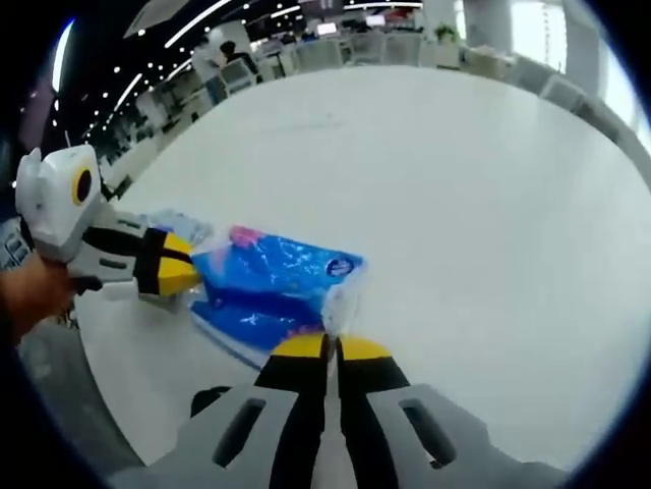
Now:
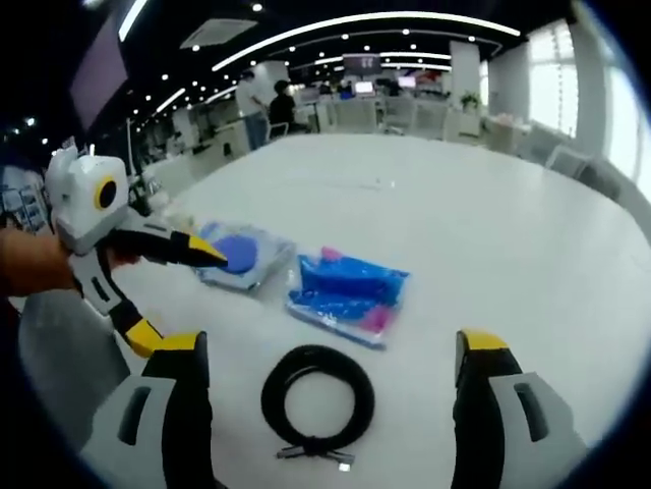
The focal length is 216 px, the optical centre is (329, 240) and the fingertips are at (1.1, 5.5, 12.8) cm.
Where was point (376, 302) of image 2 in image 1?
[297, 320]
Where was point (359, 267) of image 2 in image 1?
[277, 263]
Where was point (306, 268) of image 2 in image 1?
[206, 273]
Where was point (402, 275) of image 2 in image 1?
[348, 263]
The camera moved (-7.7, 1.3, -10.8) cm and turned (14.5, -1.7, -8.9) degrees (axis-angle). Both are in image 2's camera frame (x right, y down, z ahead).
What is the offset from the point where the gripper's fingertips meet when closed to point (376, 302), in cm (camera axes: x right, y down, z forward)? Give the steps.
In image 1: (297, 320)
Lens distortion: small
Without the rotation = (297, 320) rotated by (-14.5, 1.7, 8.9) degrees = (281, 383)
Disparity in x = 281 - 376 = -95 px
Pixels from centre = 281 - 329 = -48 px
Depth = (focal length · move right - pixels from centre · move ahead) / disparity = (216 · (-7.7) - (-48) · (-10.8)) / (-95) = (-1663.2 - 518.4) / (-95) = -2181.6 / (-95) = 23.0 cm
Right of the camera ≈ 5.2 cm
Down from the camera ≈ 6.8 cm
From the fingertips = (right, down, depth) - fingertips = (5.2, 6.8, 23.0) - (1.1, 5.5, 12.8) = (4.1, 1.3, 10.2) cm
Is that point where the fingertips would close? no
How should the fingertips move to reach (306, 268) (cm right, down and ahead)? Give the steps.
In image 1: (206, 273)
Lens distortion: too large to triangulate
Depth ≈ 25.6 cm
Right of the camera = (x - centre x) · depth / focal length = (306 - 329) · 25.6 / 216 = -2.7 cm
Down from the camera = (y - centre y) · depth / focal length = (268 - 240) · 25.6 / 216 = 3.3 cm
From the fingertips = (right, down, depth) - fingertips = (-2.7, 3.3, 25.6) - (1.1, 5.5, 12.8) = (-3.8, -2.2, 12.8) cm
Is that point where the fingertips would close? no
